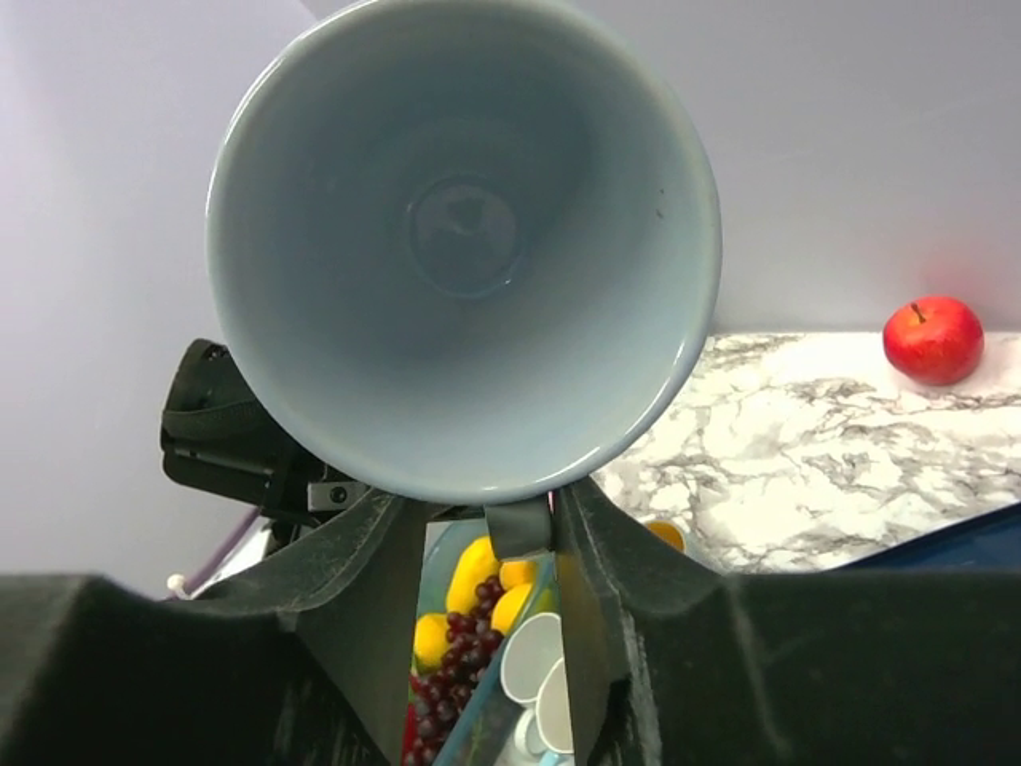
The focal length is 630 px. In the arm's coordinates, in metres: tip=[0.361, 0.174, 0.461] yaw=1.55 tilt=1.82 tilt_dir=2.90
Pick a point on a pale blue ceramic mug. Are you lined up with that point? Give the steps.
Pale blue ceramic mug: pixel (466, 208)
Spot straight below the gripper: (489, 469)
Error right in the picture ≈ 0.026 m (measured in the arm's xy plane; from this camera angle, the point appears left of the landing spot)
Error up in the picture ≈ 0.050 m
Picture right, in the arm's axes = (cos(yaw), sin(yaw)) = (cos(1.55), sin(1.55)) = (0.021, 1.000)
Picture up, in the arm's axes = (-sin(yaw), cos(yaw)) = (-1.000, 0.021)
Move = error right × picture right + error up × picture up = 0.026 × (0.021, 1.000) + 0.050 × (-1.000, 0.021) = (-0.049, 0.027) m
New position = tip + move = (0.361, 0.174) + (-0.049, 0.027) = (0.312, 0.201) m
Length of the move = √((-0.049)² + 0.027²) = 0.056 m
Lined up (within 0.02 m)? 0.056 ≥ 0.02, so no
